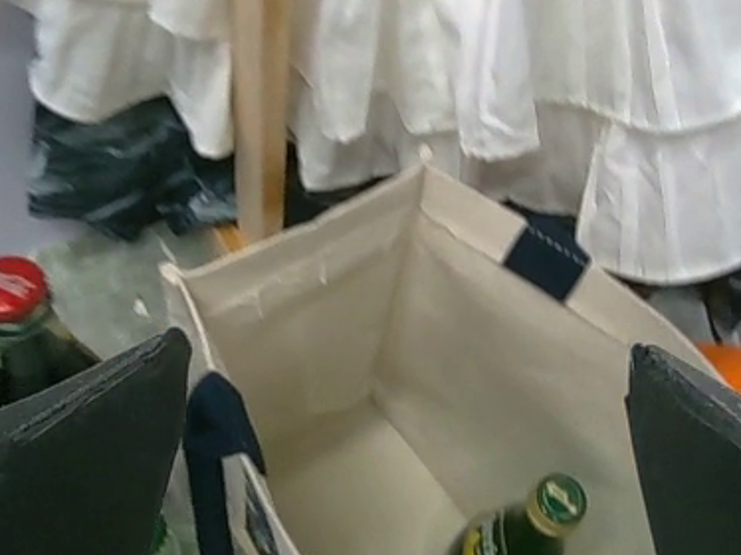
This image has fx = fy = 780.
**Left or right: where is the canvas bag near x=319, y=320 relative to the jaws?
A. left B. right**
A. left

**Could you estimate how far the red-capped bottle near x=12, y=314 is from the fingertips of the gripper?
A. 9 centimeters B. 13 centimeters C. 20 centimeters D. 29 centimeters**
C. 20 centimeters

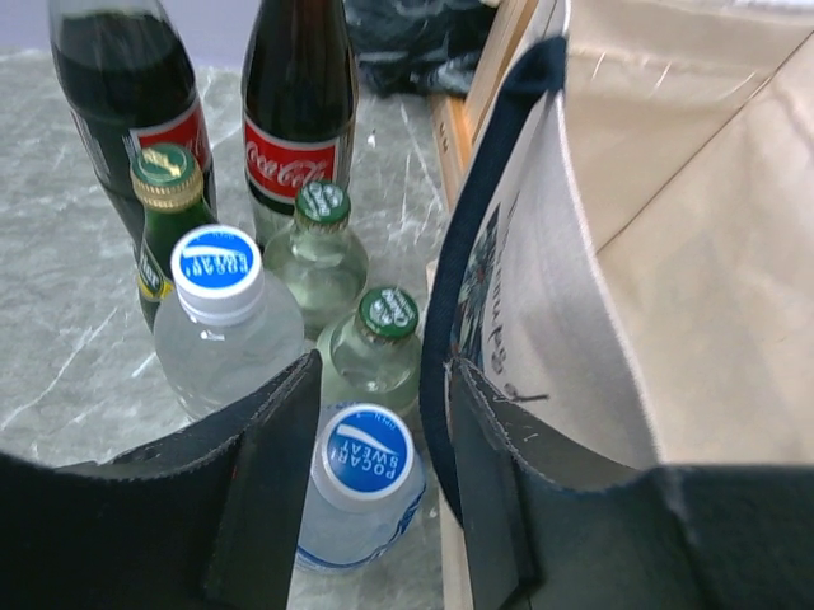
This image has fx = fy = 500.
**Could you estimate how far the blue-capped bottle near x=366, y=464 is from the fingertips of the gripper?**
3 centimeters

